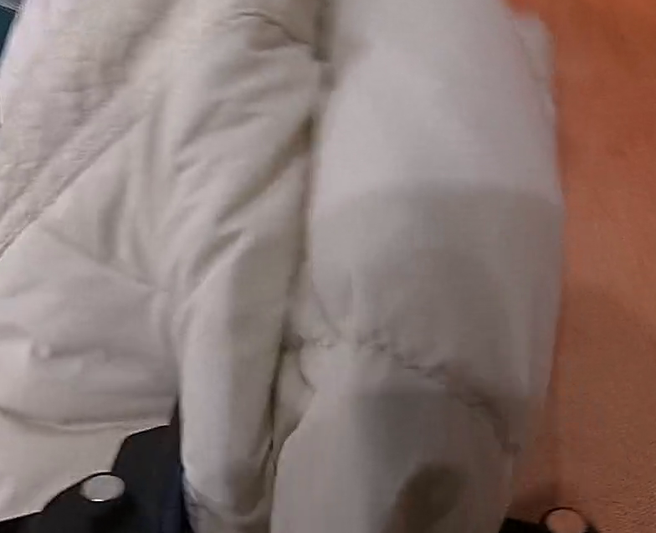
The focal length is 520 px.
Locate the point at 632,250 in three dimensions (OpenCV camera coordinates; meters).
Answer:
(0.088, -0.004, 0.130)

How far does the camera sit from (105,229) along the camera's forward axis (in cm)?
10.0

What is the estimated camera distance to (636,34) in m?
0.149

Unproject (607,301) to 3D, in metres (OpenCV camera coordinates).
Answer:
(0.079, 0.010, 0.130)

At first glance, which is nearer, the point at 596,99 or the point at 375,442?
the point at 375,442

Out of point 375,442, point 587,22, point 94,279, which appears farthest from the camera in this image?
point 587,22

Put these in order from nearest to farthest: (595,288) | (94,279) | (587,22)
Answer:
1. (94,279)
2. (595,288)
3. (587,22)

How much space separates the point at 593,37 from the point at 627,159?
5.6 cm

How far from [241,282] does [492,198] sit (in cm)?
4.3

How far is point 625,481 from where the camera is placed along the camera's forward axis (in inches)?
4.15

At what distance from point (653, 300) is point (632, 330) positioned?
0.010m

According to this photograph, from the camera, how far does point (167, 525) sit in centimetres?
7.0

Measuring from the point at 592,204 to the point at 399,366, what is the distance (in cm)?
10.8

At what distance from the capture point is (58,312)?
103 mm

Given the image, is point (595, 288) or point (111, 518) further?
point (595, 288)

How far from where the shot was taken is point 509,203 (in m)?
0.077

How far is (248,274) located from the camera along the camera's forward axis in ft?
0.277

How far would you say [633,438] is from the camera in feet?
0.358

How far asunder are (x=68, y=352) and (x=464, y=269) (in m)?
0.086

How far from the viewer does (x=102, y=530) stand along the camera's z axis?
6.6 centimetres

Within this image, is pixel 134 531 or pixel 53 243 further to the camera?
pixel 53 243

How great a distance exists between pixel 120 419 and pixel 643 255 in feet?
0.473

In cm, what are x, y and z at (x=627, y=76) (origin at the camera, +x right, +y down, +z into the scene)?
(10.6, -6.4, 14.8)
